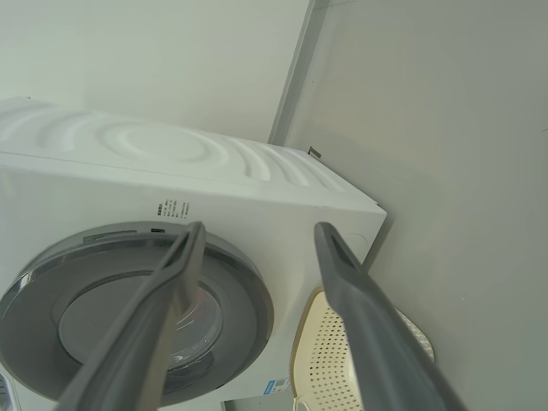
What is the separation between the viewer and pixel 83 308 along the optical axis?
1.460 ft

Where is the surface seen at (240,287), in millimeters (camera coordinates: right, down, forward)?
(-61, 149, 489)

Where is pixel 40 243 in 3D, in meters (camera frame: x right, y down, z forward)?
(-0.368, 0.058, 0.395)

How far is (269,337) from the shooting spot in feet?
1.893

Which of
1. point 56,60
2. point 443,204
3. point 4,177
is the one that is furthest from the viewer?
point 56,60

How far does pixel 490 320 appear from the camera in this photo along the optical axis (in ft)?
1.310

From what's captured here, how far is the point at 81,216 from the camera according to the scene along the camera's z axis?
40.4cm

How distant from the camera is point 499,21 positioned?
0.452 meters

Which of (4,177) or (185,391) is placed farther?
(185,391)

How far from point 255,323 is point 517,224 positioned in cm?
45.0

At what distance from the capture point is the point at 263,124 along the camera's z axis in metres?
1.041

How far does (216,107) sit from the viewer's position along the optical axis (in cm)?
96.5

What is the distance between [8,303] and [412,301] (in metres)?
0.676

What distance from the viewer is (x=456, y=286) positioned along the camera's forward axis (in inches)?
17.93

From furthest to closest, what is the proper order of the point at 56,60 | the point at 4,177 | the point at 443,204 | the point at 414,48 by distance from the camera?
1. the point at 56,60
2. the point at 414,48
3. the point at 443,204
4. the point at 4,177

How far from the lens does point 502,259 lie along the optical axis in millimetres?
401

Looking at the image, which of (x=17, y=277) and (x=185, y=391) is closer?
(x=17, y=277)

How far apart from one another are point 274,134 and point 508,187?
2.590ft

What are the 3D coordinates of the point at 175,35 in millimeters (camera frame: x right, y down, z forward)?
(-296, -510, 835)

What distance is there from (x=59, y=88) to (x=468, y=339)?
3.766ft

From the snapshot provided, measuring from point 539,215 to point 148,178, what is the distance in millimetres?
543

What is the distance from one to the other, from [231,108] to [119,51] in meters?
0.374

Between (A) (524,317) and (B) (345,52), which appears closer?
(A) (524,317)
